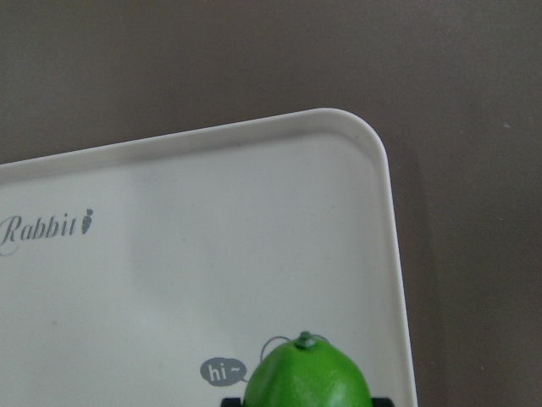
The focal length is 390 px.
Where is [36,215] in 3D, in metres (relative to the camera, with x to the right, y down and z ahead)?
(-0.165, 0.010, 0.274)

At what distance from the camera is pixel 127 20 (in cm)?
27.1

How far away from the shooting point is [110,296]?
0.25 metres

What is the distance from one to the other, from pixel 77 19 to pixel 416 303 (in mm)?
296

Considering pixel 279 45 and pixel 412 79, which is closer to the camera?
pixel 412 79

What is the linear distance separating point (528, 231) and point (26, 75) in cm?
34.4

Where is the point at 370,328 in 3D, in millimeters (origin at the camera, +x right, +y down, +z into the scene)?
(52, 66, 206)

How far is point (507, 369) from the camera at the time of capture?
0.19 m

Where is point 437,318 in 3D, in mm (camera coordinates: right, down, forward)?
(84, 59, 199)

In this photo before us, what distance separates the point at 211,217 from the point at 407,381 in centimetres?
13.8

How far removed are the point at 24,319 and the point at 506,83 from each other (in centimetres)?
33.1

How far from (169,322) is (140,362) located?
1.26 inches

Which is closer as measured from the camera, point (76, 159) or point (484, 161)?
point (484, 161)

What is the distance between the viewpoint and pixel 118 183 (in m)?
0.26

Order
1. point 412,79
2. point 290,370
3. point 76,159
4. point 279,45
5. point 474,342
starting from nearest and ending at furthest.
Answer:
point 290,370 → point 474,342 → point 412,79 → point 279,45 → point 76,159

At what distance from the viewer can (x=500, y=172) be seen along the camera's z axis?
19.8cm

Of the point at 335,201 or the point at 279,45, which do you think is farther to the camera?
the point at 279,45

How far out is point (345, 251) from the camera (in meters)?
0.21

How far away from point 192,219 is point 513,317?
18.0 centimetres

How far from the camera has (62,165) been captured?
0.27 m

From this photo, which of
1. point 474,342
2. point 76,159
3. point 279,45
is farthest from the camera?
point 76,159

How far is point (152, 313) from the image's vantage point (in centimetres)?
24.2

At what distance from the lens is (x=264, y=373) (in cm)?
14.0
